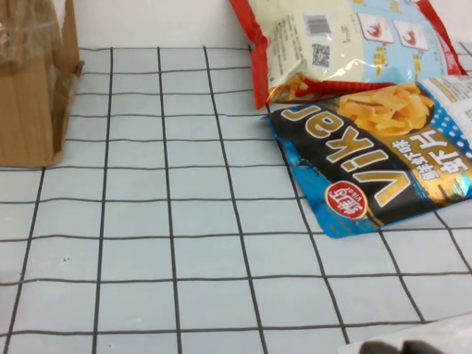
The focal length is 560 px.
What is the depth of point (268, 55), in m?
0.50
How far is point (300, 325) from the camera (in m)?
0.35
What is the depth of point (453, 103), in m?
0.47
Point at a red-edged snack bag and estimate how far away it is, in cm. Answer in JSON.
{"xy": [320, 47], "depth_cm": 47.2}
